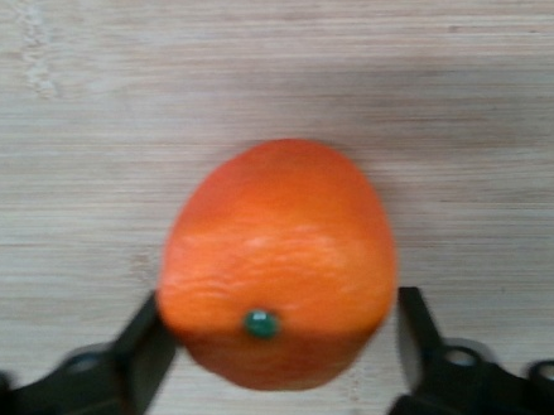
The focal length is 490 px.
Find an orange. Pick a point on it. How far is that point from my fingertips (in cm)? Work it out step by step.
Where the fingertips would meet: pixel (288, 329), depth ≈ 16.4 cm
Orange: pixel (278, 278), depth ≈ 11.8 cm
Ahead = object depth − fingertip depth = 11.8 − 16.4 = -4.6 cm
Right of the fingertips ≈ 0.0 cm
Down from the fingertips ≈ -3.0 cm
Distance = √(ahead² + right² + down²) = √((-4.6)² + 0.0² + (-3.0)²) = 5.5 cm
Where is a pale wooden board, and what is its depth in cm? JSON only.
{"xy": [530, 120], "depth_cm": 15.8}
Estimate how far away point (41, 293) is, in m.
0.19
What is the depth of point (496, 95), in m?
0.16
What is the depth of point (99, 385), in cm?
10.4
